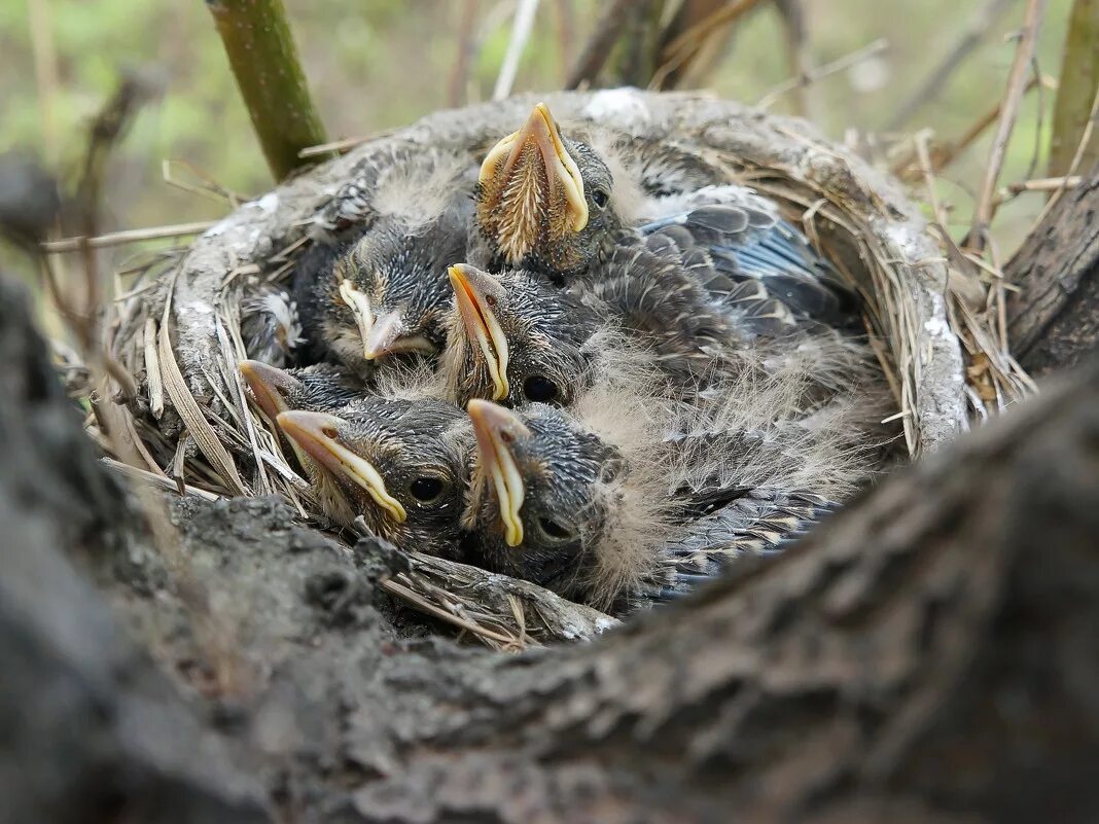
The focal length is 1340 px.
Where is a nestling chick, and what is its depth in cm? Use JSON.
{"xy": [648, 488], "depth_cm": 20.5}
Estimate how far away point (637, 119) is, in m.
0.248
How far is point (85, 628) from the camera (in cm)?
11.6
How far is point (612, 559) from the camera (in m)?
0.198
